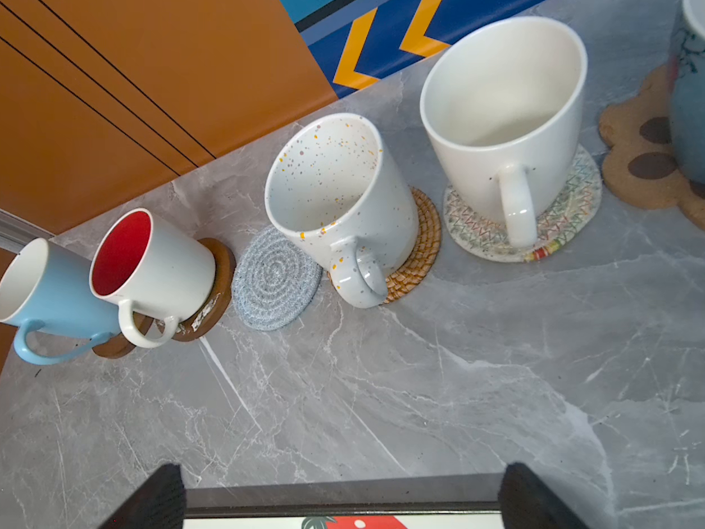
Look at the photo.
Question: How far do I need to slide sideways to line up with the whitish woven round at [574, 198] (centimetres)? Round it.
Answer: Something like 16 cm to the right.

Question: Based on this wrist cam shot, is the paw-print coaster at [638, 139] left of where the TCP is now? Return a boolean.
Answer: false

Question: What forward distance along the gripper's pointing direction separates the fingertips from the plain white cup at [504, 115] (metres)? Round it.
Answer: Looks like 0.20 m.

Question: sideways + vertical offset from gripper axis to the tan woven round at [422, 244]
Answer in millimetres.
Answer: The gripper should go 63 mm to the right and 34 mm down.

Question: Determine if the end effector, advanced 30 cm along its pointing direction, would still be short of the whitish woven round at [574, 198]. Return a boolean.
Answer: false

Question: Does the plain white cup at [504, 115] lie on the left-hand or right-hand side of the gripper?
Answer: Should be right.

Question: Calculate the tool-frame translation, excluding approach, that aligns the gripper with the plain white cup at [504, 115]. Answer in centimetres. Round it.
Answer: The alignment correction needed for the plain white cup at [504, 115] in the end effector's frame is 11 cm to the right and 6 cm up.

